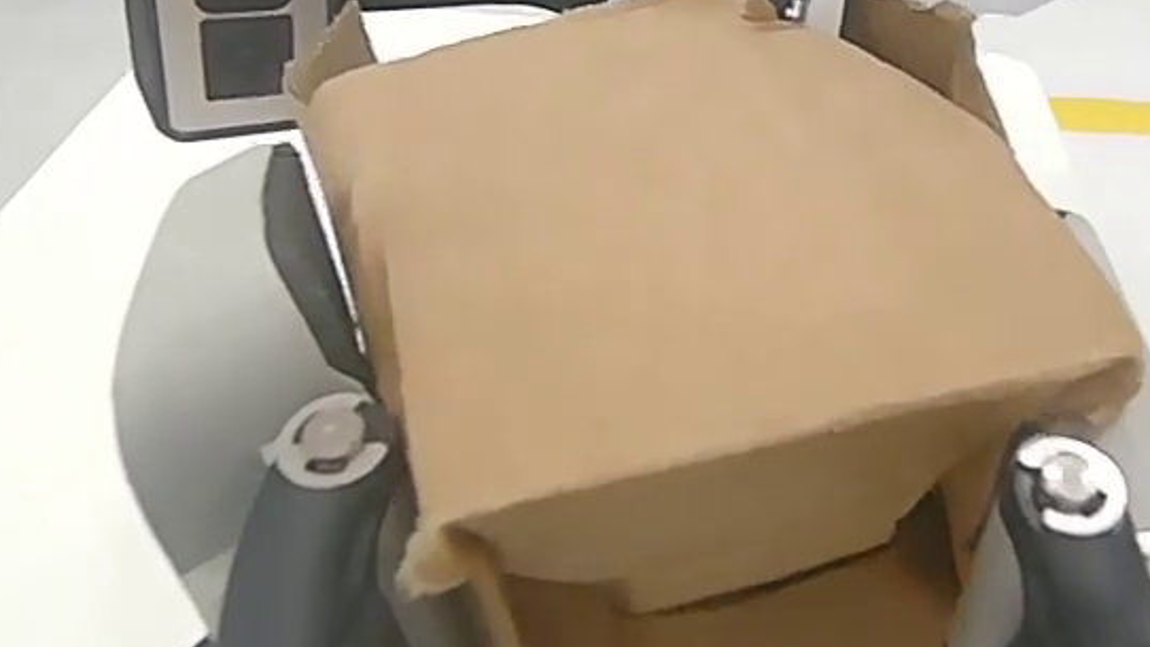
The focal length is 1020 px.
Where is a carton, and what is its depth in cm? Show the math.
Pixel: (713, 302)
Edge pixels: (412, 471), (1128, 317)
Apparent size = sqrt((1128 - 412)**2 + (471 - 317)**2) = 732 px
Physical size ~ 7.0 cm
Distance from the camera = focal length * physical size / apparent size = 1020 * 7.0 / 732 = 9.8 cm
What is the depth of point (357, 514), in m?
0.085
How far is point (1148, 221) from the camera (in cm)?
151.7
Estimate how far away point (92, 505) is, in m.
0.401
